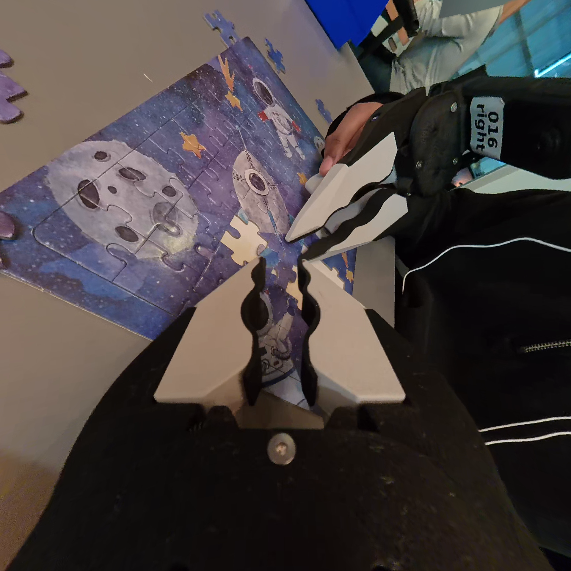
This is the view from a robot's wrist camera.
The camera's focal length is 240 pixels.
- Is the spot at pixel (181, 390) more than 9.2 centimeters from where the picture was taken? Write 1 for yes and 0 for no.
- 0
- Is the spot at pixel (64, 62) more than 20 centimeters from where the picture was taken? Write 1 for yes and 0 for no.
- 0
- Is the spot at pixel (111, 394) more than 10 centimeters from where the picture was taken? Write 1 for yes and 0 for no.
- 0
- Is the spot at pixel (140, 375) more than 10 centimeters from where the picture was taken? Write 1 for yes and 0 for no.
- 0
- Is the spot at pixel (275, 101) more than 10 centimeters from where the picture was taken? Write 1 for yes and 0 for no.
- 1
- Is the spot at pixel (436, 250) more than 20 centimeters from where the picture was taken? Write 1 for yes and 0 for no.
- 1
